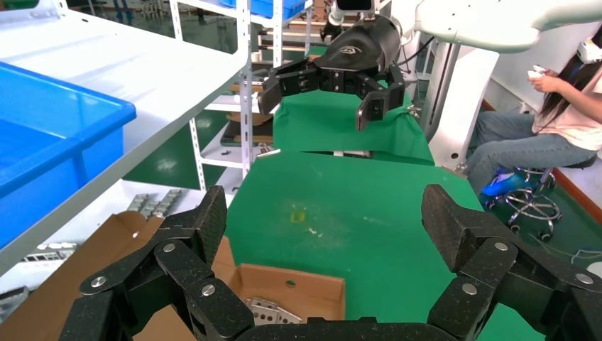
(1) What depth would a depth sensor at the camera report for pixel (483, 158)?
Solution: 5.5 feet.
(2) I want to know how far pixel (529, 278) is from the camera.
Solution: 0.3 feet.
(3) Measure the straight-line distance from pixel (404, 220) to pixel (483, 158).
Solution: 4.1 feet.
